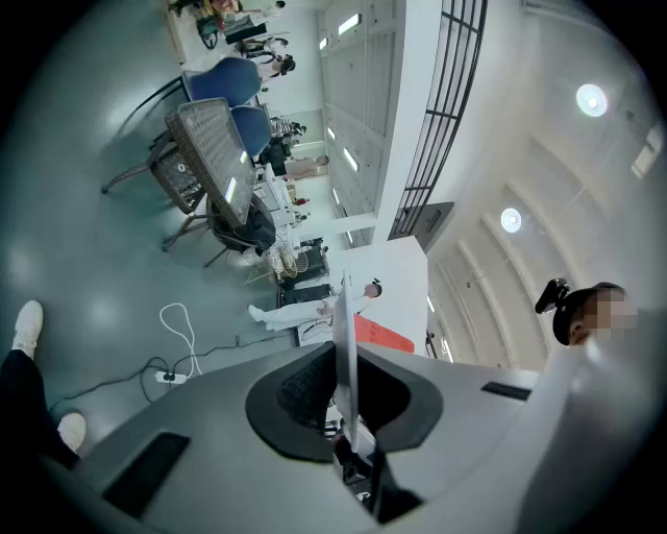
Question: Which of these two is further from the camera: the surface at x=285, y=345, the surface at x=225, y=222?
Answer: surface at x=285, y=345

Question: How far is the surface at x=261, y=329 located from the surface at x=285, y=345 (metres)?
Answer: 0.73

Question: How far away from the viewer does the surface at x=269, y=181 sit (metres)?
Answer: 2.11

